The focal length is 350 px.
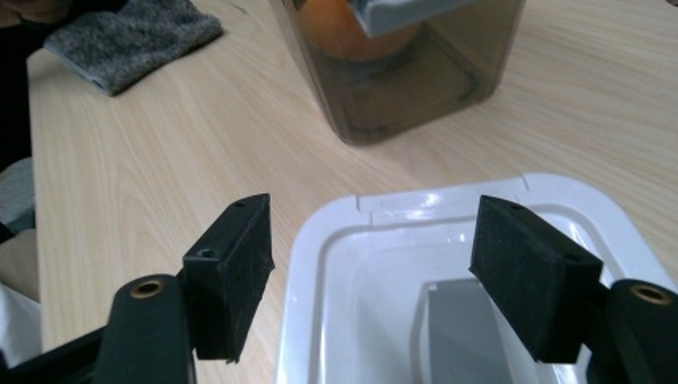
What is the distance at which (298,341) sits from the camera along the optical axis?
15.7 centimetres

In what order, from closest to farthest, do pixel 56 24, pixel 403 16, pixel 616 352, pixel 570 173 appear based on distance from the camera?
pixel 616 352
pixel 403 16
pixel 570 173
pixel 56 24

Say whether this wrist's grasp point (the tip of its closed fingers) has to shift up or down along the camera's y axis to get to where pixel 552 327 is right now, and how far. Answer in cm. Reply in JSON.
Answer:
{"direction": "down", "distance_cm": 2.1}

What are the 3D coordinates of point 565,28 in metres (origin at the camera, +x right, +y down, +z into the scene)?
(0.185, -0.134, 0.281)

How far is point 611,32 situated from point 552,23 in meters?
0.043

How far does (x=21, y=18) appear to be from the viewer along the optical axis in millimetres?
370

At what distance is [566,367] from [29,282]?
42.8 centimetres

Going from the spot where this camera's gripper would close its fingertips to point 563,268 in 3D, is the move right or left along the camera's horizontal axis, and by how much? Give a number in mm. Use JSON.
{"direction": "right", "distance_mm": 34}

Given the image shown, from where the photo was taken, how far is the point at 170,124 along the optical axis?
0.310 metres

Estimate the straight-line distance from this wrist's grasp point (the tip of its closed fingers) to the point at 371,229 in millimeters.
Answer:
77

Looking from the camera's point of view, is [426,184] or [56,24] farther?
[56,24]

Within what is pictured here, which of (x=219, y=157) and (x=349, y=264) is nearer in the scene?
(x=349, y=264)

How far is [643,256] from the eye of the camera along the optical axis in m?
0.155

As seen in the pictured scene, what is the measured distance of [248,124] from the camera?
0.286 m

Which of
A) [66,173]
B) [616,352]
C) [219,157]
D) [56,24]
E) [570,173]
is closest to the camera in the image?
[616,352]

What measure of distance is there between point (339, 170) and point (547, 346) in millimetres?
175

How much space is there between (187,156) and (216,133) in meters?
0.030

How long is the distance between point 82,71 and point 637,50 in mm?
500

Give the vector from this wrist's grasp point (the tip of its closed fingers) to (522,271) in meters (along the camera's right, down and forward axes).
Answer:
(0.032, 0.011, -0.035)

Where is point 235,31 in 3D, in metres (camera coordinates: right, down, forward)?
(-0.119, -0.186, 0.400)

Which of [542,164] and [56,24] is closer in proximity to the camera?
[542,164]

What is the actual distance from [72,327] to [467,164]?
25.4 centimetres

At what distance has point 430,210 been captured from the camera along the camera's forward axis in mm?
188

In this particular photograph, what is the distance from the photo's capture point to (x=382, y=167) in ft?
0.750

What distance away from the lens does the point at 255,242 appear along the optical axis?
0.276 feet

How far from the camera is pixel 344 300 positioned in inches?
6.53

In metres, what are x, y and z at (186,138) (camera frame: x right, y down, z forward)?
(-0.128, -0.045, 0.291)
